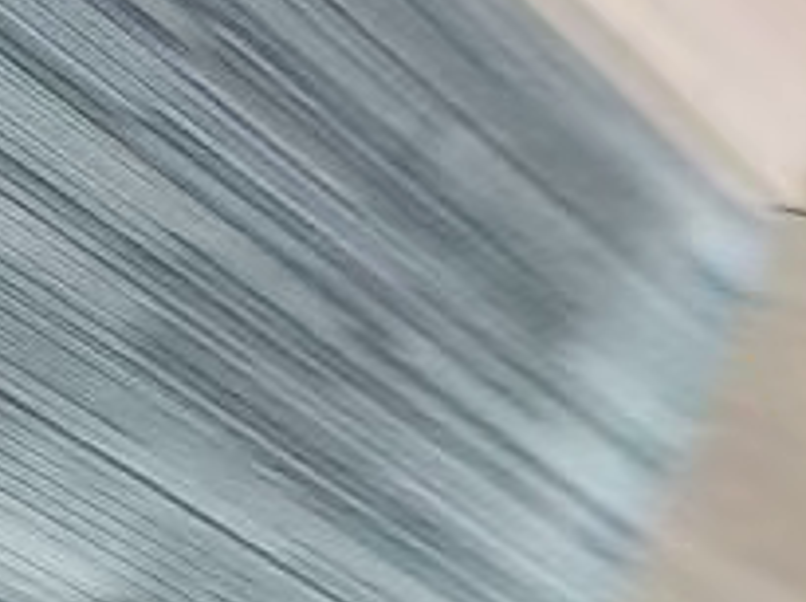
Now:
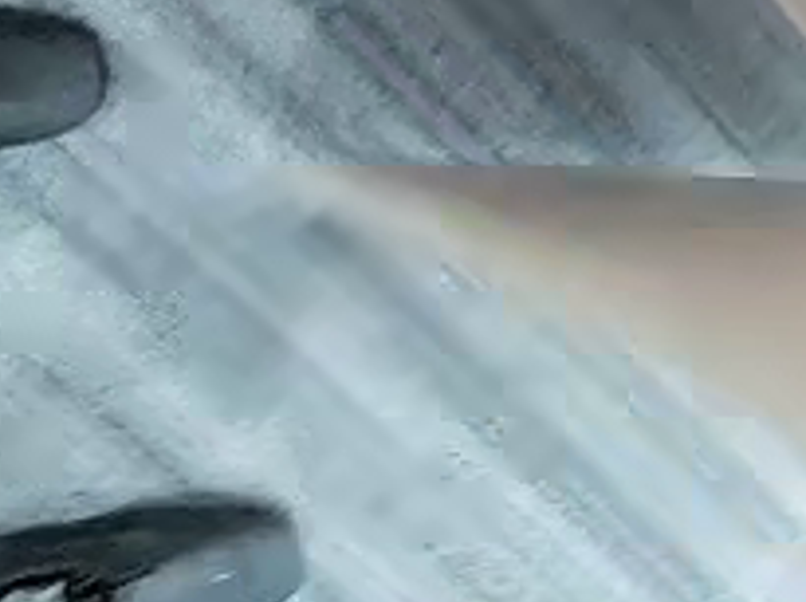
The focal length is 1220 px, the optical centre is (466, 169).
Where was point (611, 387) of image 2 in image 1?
[480, 455]
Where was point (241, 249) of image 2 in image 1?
[68, 376]
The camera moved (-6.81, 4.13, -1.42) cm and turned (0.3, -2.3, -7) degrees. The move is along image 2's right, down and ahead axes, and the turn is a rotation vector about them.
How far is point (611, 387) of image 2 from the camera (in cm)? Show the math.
Match in image 1: (480, 455)
Lens distortion: small
With the camera's turn undone = (480, 455) rotated by (-0.3, 2.3, 7) degrees = (494, 464)
Disparity in x = 494 - 611 = -117 px
Pixels from centre = 494 - 466 = 28 px
Depth = (focal length * move right - pixels from centre * move ahead) / disparity = (1220 * (-6.81) - 28 * (-1.42)) / (-117) = (-8308.2 - (-39.76)) / (-117) = -8268.44 / (-117) = 70.7 cm
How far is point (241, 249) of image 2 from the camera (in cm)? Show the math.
Match in image 1: (68, 376)
Lens distortion: small
With the camera's turn undone = (68, 376) rotated by (-0.3, 2.3, 7) degrees = (99, 333)
Disparity in x = 99 - 241 = -142 px
Pixels from centre = 99 - 466 = -367 px
Depth = (focal length * move right - pixels from centre * move ahead) / disparity = (1220 * (-6.81) - (-367) * (-1.42)) / (-142) = (-8308.2 - 521.14) / (-142) = -8829.34 / (-142) = 62.2 cm
